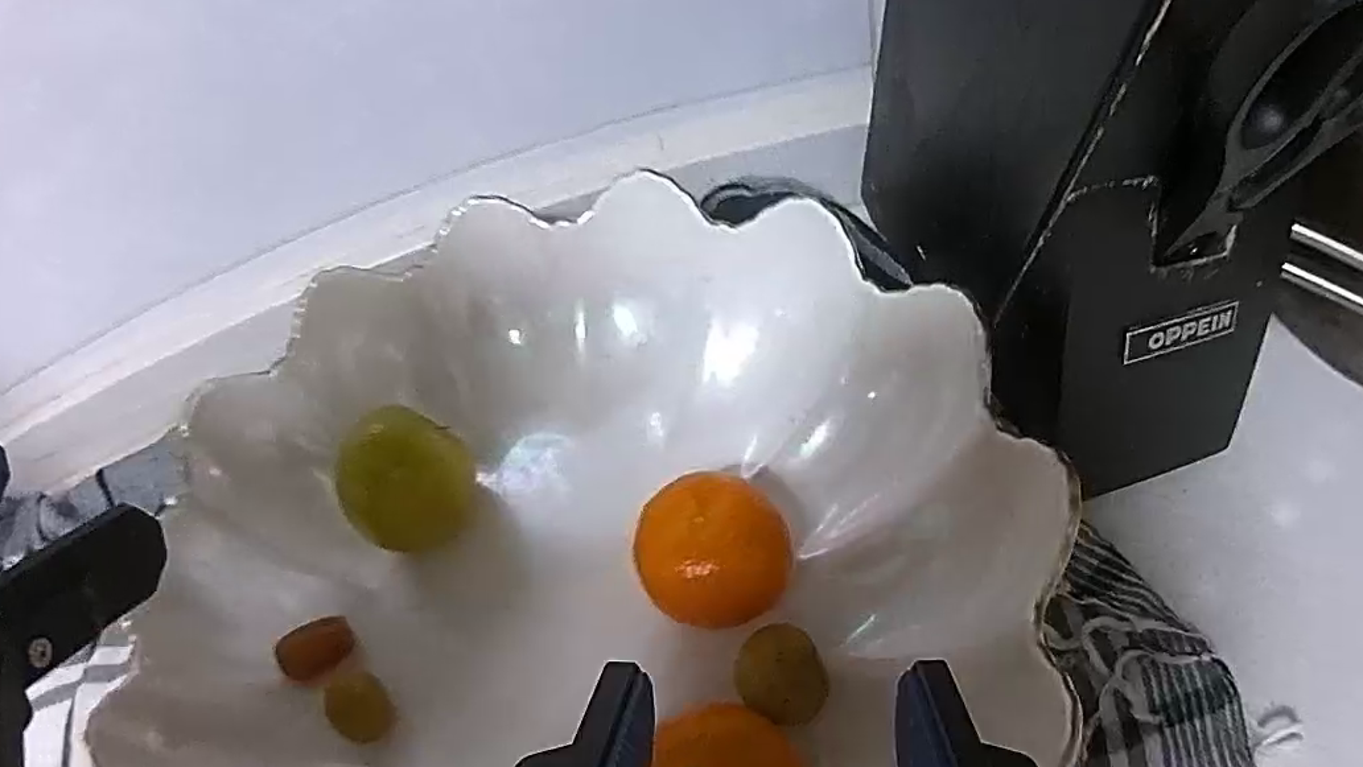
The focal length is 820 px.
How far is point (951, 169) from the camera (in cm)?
22.0
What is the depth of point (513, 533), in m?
0.265
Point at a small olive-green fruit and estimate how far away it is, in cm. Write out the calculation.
Pixel: (779, 673)
Opposite edges: (739, 647), (827, 700)
Span in the image = sqrt((827 - 739)^2 + (700 - 647)^2) = 103 px
Actual span ≈ 2.7 cm
Distance from the camera = focal length * actual span / span in the image = 820 * 2.7 / 103 = 21.5 cm
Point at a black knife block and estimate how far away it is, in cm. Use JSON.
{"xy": [1051, 83], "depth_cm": 15.2}
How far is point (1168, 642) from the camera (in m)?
0.220
